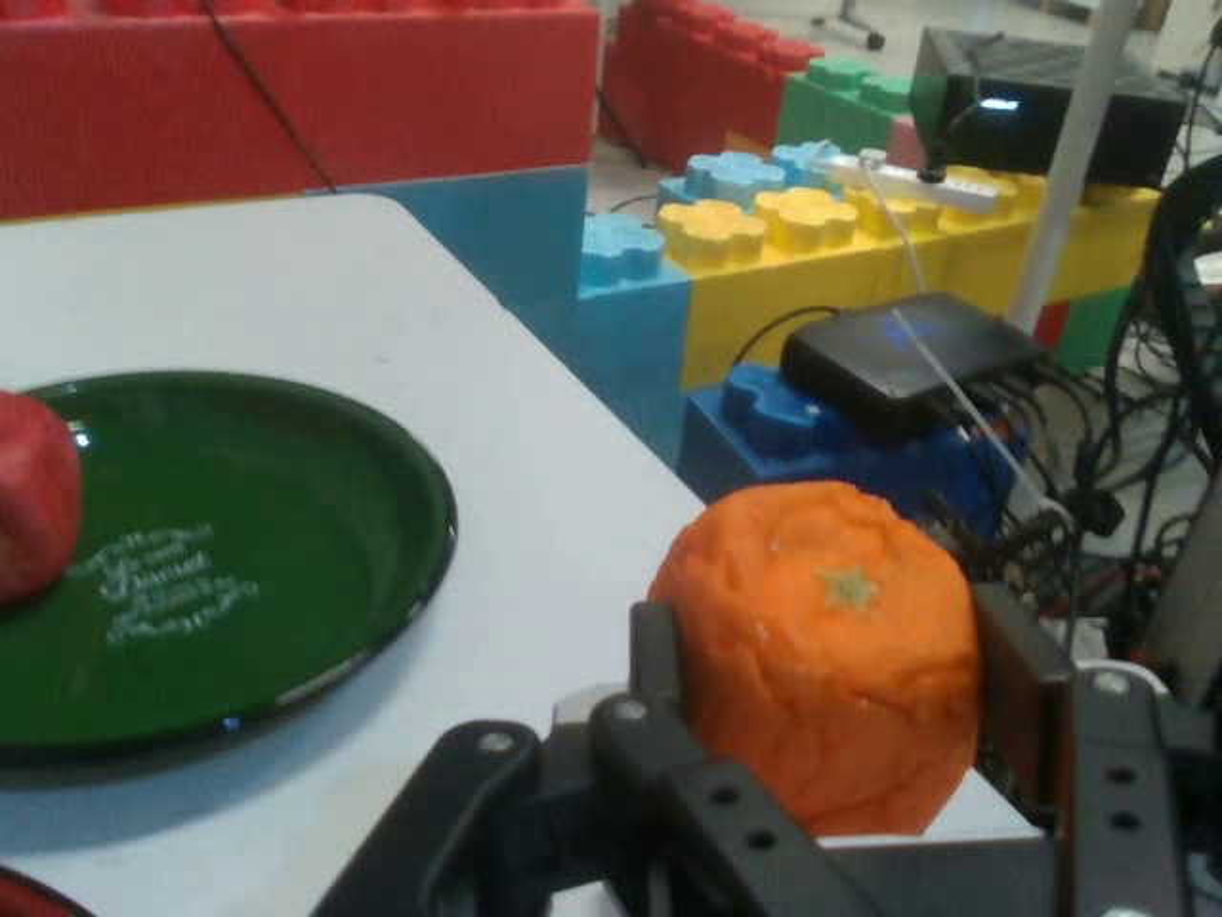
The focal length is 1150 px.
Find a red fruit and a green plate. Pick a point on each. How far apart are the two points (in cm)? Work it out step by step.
Red fruit: pixel (41, 463), depth ≈ 41.9 cm
Green plate: pixel (270, 526), depth ≈ 46.5 cm
Offset in the image plane ≈ 7.2 cm
Depth offset = 46.5 − 41.9 = 4.6 cm
Straight-line distance = √(offset in the image plane² + depth offset²) = √(7.2² + 4.6²) = 8.5 cm
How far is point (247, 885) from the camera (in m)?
0.329
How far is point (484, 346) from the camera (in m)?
0.621
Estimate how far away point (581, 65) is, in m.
1.112
